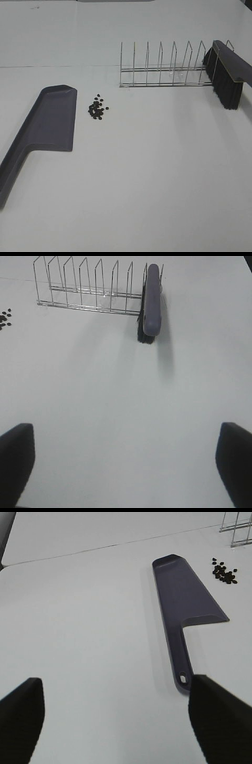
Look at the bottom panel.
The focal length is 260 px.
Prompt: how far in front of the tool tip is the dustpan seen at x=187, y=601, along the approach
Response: 38.1 cm.

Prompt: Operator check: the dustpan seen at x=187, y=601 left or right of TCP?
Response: Right.

